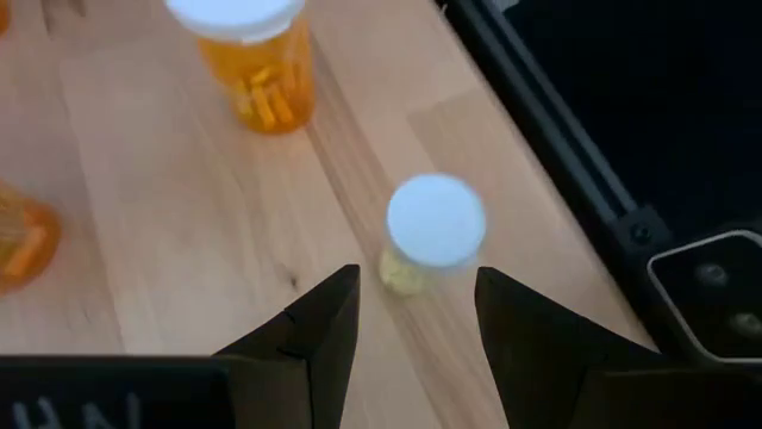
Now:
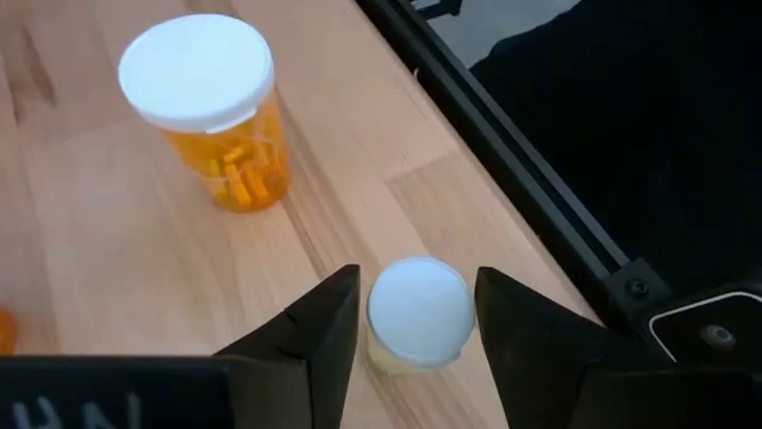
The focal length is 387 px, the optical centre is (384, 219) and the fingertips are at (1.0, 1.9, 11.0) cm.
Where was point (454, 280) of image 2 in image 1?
[472, 195]
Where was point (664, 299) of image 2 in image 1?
[665, 242]
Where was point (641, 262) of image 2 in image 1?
[648, 210]
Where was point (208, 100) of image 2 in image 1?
[245, 8]
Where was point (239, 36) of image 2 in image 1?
out of view
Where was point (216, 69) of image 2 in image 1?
out of view
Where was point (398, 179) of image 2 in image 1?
[418, 113]
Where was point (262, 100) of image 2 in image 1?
[296, 15]
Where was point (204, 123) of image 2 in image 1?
[239, 31]
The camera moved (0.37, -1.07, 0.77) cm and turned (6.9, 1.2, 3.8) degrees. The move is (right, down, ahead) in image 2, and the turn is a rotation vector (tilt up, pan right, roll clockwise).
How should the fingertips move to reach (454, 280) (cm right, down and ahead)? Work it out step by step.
Match in image 1: (472, 195)
Lens distortion: small
With the camera's turn undone = (472, 195) rotated by (-6.9, -1.2, -3.8) degrees = (463, 236)
Parallax in y = 236 - 280 = -44 px
Pixels from centre = 236 - 219 = 17 px
Depth = (focal length * move down - pixels from centre * move ahead) / parallax = (387 * (-1.07) - 17 * 0.77) / (-44) = (-414.09 - 13.09) / (-44) = -427.18 / (-44) = 9.7 cm
Right of the camera = (x - centre x) * depth / focal length = (454 - 384) * 9.7 / 387 = 1.8 cm
Down from the camera = (y - centre y) * depth / focal length = (280 - 219) * 9.7 / 387 = 1.5 cm
From the fingertips = (right, down, depth) - fingertips = (1.8, 1.5, 9.7) - (1.0, 1.9, 11.0) = (0.8, -0.4, -1.3) cm
Between the fingers? yes
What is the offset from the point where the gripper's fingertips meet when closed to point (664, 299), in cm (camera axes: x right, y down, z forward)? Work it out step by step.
Match in image 1: (665, 242)
Lens distortion: small
With the camera's turn undone = (665, 242) rotated by (-6.9, -1.2, -3.8) degrees = (658, 270)
Parallax in y = 270 - 299 = -29 px
Pixels from centre = 270 - 219 = 51 px
Depth = (focal length * move down - pixels from centre * move ahead) / parallax = (387 * (-1.07) - 51 * 0.77) / (-29) = (-414.09 - 39.27) / (-29) = -453.36 / (-29) = 15.6 cm
Right of the camera ≈ 11.5 cm
Down from the camera ≈ 3.3 cm
From the fingertips = (right, down, depth) - fingertips = (11.5, 3.3, 15.6) - (1.0, 1.9, 11.0) = (10.5, 1.4, 4.6) cm
Between the fingers? no
